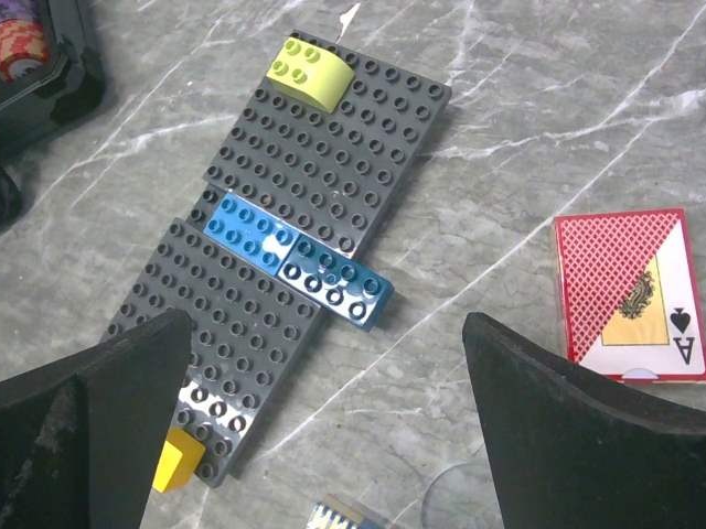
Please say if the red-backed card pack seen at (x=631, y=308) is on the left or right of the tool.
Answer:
Right, as far as I can tell.
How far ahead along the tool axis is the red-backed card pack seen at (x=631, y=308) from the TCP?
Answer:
Still 60 mm.
